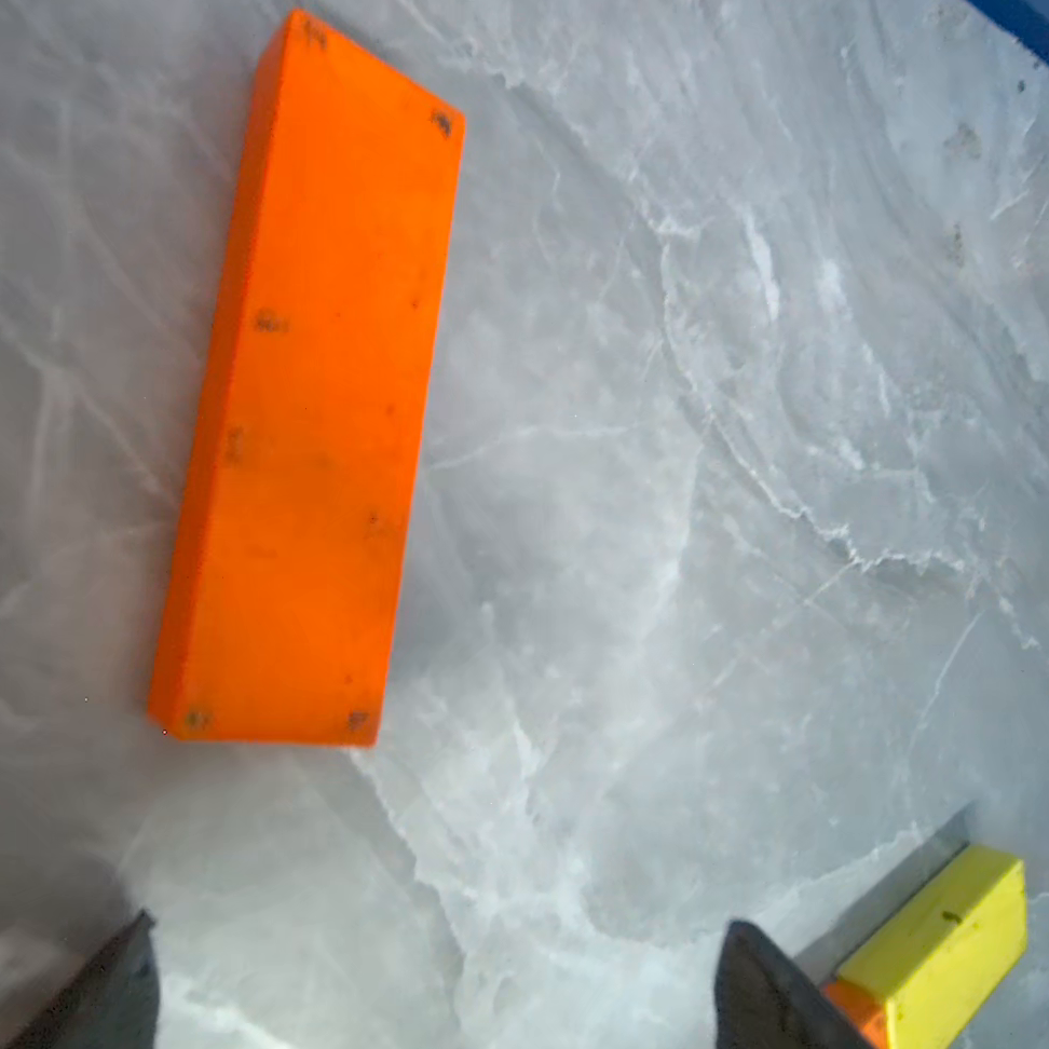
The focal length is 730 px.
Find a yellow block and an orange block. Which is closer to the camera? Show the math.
Yellow block: at (936, 958), depth ~ 19.7 cm
Orange block: at (282, 603), depth ~ 9.6 cm
Compare the depths: 9.6 < 19.7
Answer: orange block
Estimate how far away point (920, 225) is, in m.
0.22
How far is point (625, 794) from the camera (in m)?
0.15
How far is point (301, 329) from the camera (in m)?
0.10
